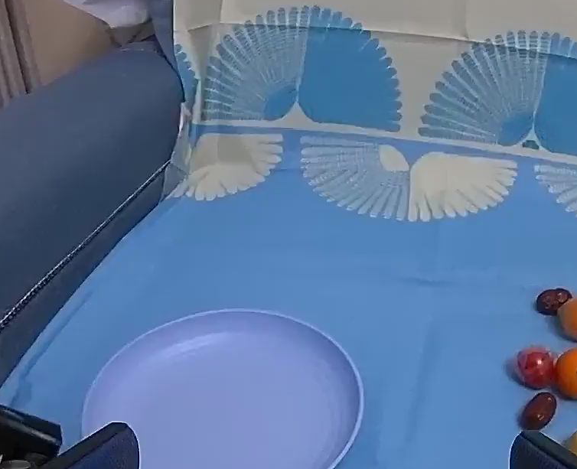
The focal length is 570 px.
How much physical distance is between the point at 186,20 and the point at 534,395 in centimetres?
64.6

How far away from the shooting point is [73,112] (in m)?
0.60

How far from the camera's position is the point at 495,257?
539 millimetres

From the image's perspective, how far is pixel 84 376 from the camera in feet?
1.44

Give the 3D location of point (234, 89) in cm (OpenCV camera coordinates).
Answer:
(-7.2, -19.2, 74.2)

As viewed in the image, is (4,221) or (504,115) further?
(504,115)

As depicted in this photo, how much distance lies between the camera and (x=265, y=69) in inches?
28.61

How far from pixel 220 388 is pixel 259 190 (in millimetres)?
332

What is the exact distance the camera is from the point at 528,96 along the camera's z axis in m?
0.66

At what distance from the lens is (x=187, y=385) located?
1.376 ft

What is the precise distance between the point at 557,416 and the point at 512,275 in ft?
0.58

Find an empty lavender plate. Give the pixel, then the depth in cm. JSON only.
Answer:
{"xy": [223, 412], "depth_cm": 39.4}

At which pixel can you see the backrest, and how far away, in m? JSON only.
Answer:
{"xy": [484, 14], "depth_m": 0.640}

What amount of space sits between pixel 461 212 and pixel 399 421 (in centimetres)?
30.4

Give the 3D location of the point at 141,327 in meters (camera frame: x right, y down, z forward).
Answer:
(-0.131, 0.080, 0.492)

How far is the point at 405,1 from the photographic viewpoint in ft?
2.17

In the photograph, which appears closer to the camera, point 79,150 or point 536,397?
point 536,397

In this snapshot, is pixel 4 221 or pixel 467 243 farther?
pixel 467 243

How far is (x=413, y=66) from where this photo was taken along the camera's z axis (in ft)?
2.25
